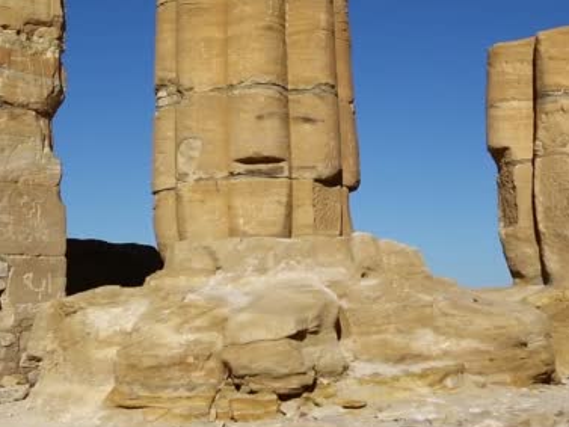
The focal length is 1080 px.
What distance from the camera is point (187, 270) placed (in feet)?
29.0

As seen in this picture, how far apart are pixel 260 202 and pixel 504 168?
472 centimetres

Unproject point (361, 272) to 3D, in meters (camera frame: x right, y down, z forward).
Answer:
(0.63, 0.48, 8.85)

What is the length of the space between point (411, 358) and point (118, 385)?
210 cm

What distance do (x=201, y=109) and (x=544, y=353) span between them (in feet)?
11.9

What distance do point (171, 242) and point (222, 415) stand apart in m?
3.09

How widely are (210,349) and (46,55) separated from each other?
4.98 meters

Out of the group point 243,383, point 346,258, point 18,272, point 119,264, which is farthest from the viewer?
point 119,264

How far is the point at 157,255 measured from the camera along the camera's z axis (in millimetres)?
16456

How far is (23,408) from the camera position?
8107 millimetres

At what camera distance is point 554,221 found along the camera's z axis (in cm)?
1208

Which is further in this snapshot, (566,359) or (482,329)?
(566,359)

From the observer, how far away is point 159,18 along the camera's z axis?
10361mm

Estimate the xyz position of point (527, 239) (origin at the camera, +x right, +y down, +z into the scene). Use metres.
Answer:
(2.83, 0.30, 12.57)

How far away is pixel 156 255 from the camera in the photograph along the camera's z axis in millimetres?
16393

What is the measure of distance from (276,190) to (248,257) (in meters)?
0.78

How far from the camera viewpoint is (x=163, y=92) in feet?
33.4

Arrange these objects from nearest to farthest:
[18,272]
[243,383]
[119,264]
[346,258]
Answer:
[243,383] < [346,258] < [18,272] < [119,264]

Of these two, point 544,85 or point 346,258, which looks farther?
point 544,85

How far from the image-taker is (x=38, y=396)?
26.5 feet

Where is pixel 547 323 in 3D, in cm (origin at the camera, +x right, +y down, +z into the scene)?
(208, 87, 854)

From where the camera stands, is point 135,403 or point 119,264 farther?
point 119,264

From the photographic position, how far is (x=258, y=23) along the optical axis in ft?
30.8
